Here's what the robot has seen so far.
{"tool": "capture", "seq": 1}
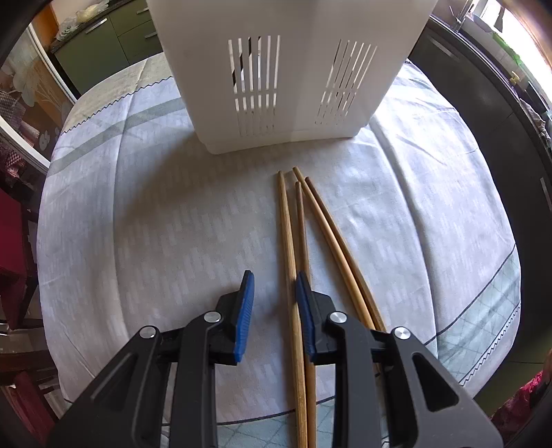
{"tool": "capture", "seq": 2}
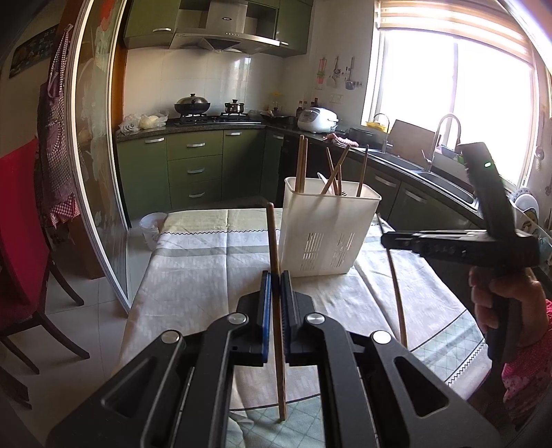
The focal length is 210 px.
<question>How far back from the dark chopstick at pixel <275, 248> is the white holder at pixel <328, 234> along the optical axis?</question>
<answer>0.18 metres</answer>
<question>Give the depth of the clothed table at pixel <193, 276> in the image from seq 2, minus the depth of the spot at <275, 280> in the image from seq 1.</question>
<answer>0.20 metres</answer>
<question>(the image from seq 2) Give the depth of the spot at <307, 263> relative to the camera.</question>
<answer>0.33 metres</answer>
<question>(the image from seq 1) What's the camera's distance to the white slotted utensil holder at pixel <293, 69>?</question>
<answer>0.09 metres</answer>
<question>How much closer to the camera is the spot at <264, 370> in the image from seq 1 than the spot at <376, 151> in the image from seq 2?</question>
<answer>1.16 metres</answer>
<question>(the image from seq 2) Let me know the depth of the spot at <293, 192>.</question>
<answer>0.26 metres</answer>
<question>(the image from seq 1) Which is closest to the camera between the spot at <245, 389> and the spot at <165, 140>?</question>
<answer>the spot at <245, 389></answer>
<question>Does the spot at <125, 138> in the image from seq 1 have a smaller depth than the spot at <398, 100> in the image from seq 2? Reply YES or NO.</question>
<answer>YES</answer>
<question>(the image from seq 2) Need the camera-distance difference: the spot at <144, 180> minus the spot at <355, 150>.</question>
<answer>0.29 metres</answer>
